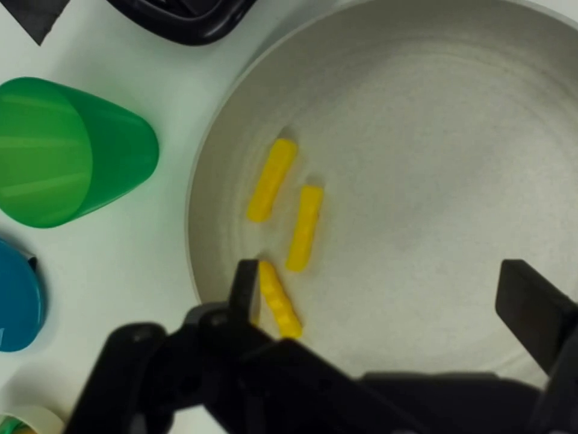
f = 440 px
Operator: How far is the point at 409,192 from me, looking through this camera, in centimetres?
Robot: 24.8
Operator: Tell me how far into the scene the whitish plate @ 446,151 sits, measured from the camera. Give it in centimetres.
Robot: 23.8
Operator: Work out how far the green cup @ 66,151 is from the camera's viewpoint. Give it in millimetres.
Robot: 221
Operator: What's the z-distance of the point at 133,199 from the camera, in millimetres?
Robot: 306
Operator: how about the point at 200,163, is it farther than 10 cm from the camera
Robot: Yes
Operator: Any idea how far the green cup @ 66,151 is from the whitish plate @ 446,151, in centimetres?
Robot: 19.7
